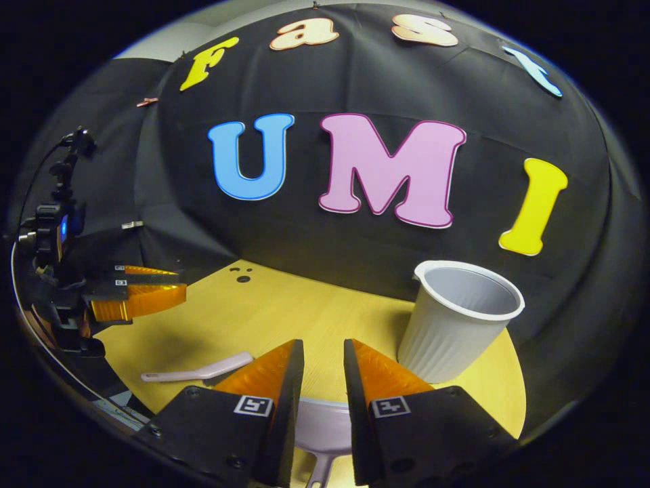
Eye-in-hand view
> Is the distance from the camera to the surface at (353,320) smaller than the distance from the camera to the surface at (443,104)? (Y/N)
N.
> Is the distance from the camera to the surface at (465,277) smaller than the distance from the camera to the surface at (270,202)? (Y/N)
Y.
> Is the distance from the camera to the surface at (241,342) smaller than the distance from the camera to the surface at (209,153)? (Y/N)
Y.
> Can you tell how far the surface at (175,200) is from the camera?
It's about 76.4 cm away.
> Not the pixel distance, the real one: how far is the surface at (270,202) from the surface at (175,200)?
approx 48.2 cm
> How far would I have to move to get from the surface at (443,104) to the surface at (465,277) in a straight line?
I'd say 49.7 cm.
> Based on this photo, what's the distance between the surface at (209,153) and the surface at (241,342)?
It comes to 70.5 cm.
